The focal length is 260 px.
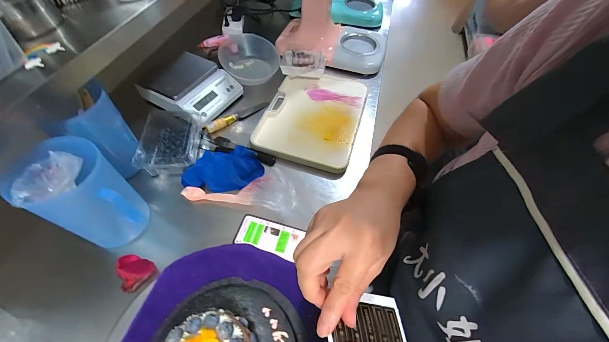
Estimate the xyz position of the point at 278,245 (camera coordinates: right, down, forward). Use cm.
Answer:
(-5.3, 15.4, 53.7)

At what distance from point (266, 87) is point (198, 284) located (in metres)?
0.727

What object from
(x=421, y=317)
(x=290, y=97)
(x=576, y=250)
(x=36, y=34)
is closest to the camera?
(x=576, y=250)

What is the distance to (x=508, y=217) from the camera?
20.2cm

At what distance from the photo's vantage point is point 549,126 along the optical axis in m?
0.183

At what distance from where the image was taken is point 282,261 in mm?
414

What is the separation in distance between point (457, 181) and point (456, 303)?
11.0 centimetres

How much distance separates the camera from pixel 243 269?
15.42 inches

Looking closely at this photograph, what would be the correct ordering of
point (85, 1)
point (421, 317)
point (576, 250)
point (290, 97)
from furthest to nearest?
point (290, 97), point (85, 1), point (421, 317), point (576, 250)

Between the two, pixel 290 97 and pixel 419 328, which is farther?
pixel 290 97

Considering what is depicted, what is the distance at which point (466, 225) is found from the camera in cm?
23.6

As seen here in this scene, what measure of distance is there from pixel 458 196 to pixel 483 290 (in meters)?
0.085

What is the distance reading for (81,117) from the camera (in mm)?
477

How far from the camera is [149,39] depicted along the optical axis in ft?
3.130

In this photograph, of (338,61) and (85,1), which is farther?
(338,61)

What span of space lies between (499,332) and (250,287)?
0.289 meters

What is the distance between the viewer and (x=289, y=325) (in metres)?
0.340

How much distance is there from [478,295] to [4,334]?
621mm

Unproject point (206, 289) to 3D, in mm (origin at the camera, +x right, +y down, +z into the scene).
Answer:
(-139, 170, 369)

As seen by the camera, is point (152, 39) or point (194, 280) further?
point (152, 39)

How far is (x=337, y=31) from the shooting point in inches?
39.79

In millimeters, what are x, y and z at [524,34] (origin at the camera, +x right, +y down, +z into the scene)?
(194, -121, 229)

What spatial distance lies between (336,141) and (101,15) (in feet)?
1.950
